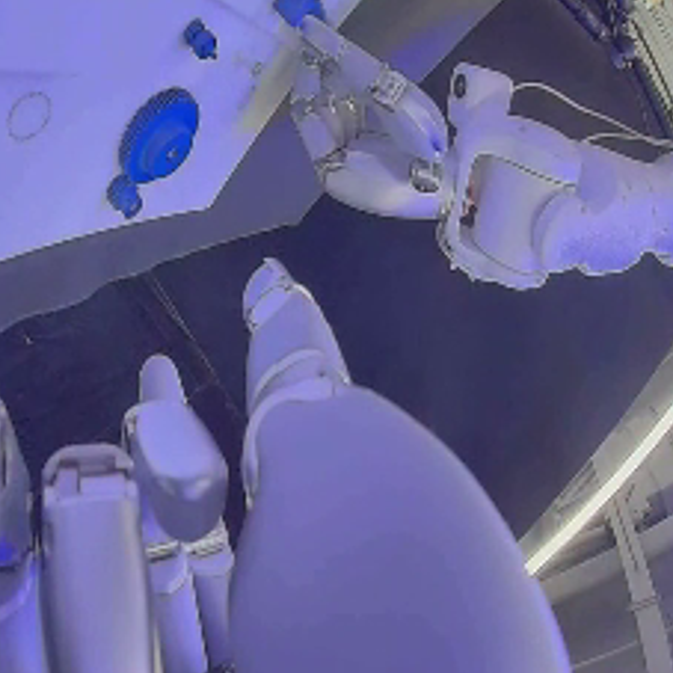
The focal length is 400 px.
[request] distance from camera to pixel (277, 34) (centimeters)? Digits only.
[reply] 26.7
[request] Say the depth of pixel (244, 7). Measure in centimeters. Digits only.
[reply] 21.8
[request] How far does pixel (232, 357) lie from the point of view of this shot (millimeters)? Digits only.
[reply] 856
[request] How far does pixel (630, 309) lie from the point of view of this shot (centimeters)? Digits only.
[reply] 116.9
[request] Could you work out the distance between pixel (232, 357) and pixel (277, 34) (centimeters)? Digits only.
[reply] 65.4
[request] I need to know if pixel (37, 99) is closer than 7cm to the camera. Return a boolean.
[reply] false
